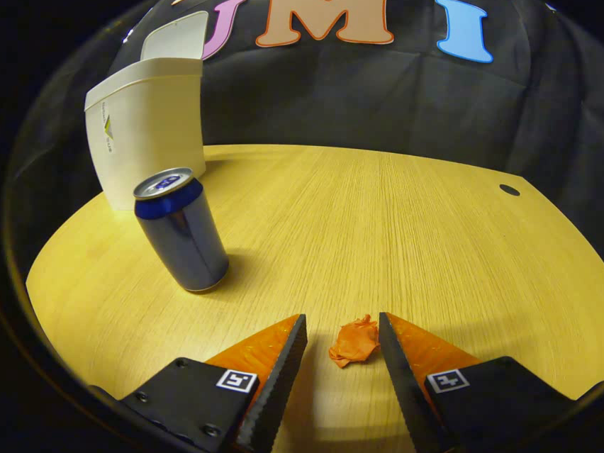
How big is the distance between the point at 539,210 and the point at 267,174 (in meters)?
0.577

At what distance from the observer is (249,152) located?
559 millimetres

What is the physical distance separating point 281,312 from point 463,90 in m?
0.669

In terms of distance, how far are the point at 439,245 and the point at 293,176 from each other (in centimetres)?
28.1

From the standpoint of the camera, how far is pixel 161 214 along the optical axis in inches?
5.45

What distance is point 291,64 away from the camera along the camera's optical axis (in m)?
0.469

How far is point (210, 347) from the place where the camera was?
0.490 ft

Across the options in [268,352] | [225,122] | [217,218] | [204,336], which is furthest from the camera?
[225,122]

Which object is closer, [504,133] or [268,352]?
[268,352]

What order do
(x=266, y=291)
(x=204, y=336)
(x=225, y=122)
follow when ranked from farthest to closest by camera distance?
(x=225, y=122), (x=266, y=291), (x=204, y=336)

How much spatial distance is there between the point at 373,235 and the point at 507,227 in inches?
9.22

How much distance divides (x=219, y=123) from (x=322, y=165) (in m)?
0.409

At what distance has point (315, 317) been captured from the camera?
0.171 metres

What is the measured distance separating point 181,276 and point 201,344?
67mm

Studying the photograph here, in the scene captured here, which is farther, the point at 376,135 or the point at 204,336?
the point at 376,135

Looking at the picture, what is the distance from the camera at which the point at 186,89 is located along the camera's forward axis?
293mm

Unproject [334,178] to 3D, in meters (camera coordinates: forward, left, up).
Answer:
(0.401, -0.056, 0.097)

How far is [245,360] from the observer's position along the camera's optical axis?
0.092 m

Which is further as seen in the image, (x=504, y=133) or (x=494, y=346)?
(x=504, y=133)

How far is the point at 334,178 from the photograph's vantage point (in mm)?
401

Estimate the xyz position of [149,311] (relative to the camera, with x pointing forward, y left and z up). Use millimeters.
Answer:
(176, 153, -88)

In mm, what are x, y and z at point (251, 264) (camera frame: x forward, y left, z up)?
(228, 51, -41)

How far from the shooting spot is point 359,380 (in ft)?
0.402
